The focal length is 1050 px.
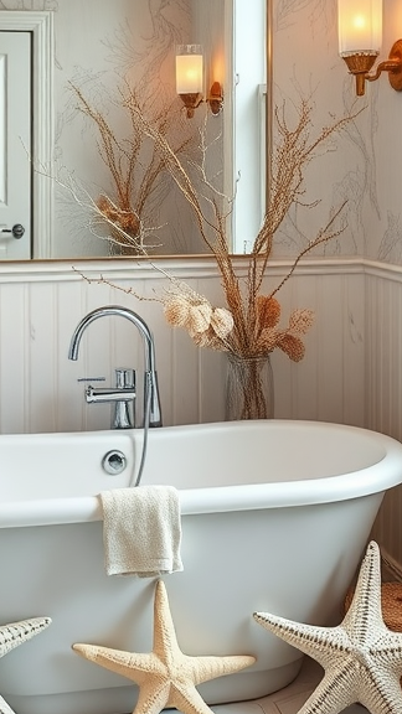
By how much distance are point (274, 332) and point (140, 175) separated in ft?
1.96

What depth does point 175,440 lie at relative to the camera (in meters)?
2.92

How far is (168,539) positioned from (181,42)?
4.81 feet

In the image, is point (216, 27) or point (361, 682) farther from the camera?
point (216, 27)

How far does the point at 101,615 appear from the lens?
2399mm

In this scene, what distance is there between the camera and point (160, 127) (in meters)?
2.99

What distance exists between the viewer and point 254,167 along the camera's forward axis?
3.09 meters

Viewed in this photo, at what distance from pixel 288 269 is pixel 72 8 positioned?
101 cm

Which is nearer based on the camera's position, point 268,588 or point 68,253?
point 268,588

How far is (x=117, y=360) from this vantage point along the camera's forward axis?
10.1ft

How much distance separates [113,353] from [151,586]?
87 cm

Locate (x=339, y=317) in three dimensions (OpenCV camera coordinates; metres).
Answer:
(0.42, -0.12, 3.24)

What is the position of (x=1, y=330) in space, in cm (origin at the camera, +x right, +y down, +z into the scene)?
(-57, -8, 299)

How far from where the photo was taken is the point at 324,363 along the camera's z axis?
3.25 m

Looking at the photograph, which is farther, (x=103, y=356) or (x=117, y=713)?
(x=103, y=356)

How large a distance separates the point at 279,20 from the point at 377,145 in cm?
47

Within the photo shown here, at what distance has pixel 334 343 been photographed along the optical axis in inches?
128

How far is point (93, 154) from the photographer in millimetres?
2959

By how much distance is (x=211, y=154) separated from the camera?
3.03m

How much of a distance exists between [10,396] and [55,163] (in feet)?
2.24

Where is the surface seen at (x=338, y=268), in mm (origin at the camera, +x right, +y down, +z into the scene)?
(419, -273, 3212)
